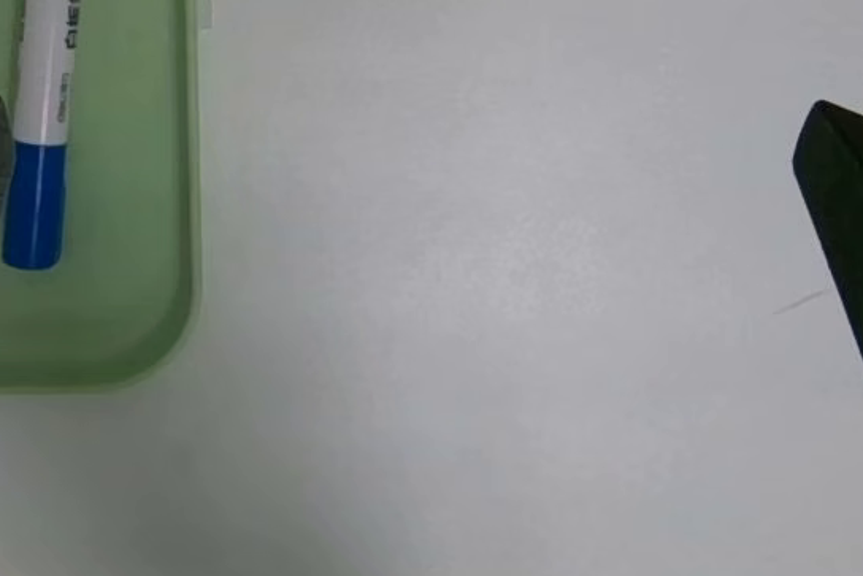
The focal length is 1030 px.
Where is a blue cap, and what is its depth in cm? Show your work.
Location: (30, 248)
Edges: (30, 269), (40, 144)
Span in pixels = sqrt((40 - 30)**2 + (269 - 144)**2) = 125 px
Physical span ~ 3.8 cm
Depth = focal length * physical span / span in pixels = 1030 * 3.8 / 125 = 31.3 cm
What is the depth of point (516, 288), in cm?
33.2
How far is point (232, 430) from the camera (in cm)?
33.8
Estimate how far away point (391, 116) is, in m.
0.315
